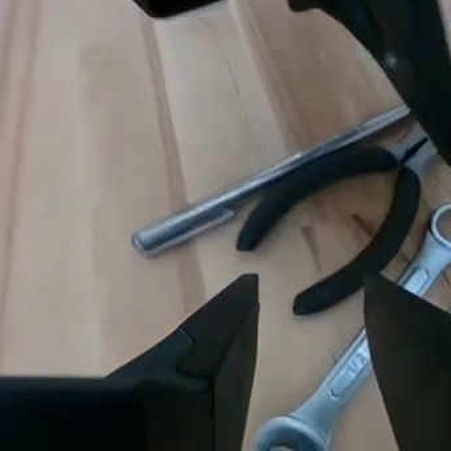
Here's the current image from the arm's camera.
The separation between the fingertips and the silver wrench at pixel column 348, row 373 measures 6 centimeters.
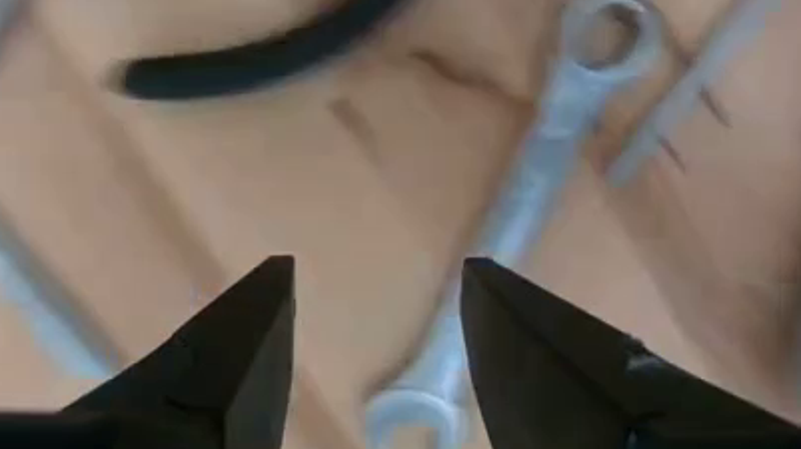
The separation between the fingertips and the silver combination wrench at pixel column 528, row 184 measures 6 centimeters.
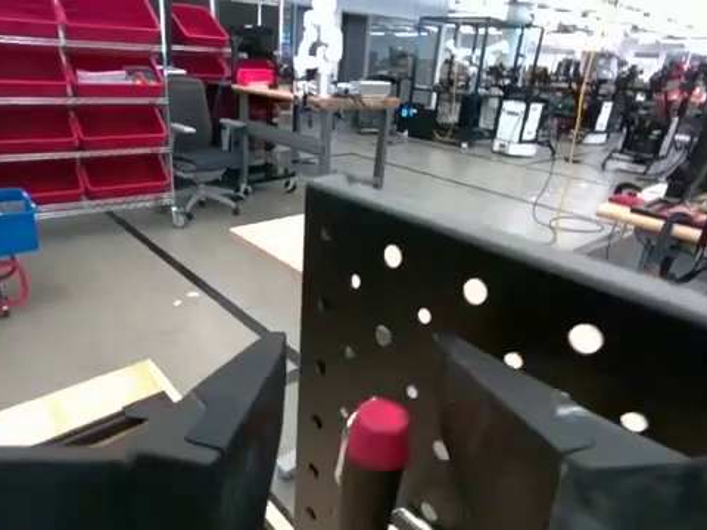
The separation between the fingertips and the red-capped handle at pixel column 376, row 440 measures 2 centimeters.
